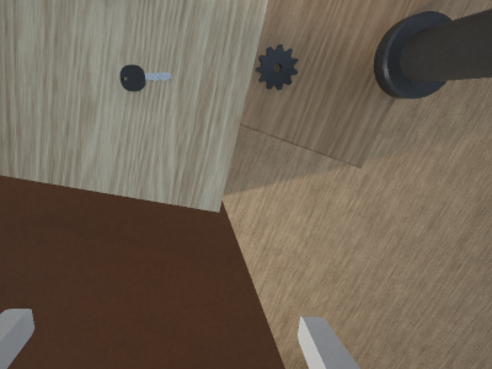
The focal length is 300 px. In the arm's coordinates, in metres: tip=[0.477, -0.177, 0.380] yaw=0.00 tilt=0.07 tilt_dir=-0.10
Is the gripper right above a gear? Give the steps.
Gear: pixel (283, 63)
Where the gripper would land: (180, 156)
Offset right in the image ~ 0.116 m
Offset up in the image ~ 0.110 m
Image right, in the arm's axes = (cos(yaw), sin(yaw)) = (cos(0.00), sin(0.00)) = (1.000, 0.000)
Image up, in the arm's axes = (-sin(yaw), cos(yaw)) = (0.000, 1.000)
Move = offset right * image right + offset up * image up = 0.116 * (1.000, 0.000) + 0.110 * (0.000, 1.000) = (0.116, 0.110) m
New position = tip + move = (0.477, -0.177) + (0.116, 0.110) = (0.593, -0.067) m
Distance to move = sqrt(0.116**2 + 0.110**2) = 0.160 m
Lined up (within 0.02 m)? 0.160 >= 0.02, so no
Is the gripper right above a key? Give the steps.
Key: pixel (139, 78)
Where the gripper would land: (180, 156)
Offset right in the image ~ -0.046 m
Offset up in the image ~ 0.089 m
Image right, in the arm's axes = (cos(yaw), sin(yaw)) = (cos(0.00), sin(0.00)) = (1.000, 0.000)
Image up, in the arm's axes = (-sin(yaw), cos(yaw)) = (0.000, 1.000)
Move = offset right * image right + offset up * image up = -0.046 * (1.000, 0.000) + 0.089 * (0.000, 1.000) = (-0.046, 0.089) m
New position = tip + move = (0.477, -0.177) + (-0.046, 0.089) = (0.431, -0.088) m
Distance to move = sqrt((-0.046)**2 + 0.089**2) = 0.100 m
Lined up (within 0.02 m)? 0.100 >= 0.02, so no
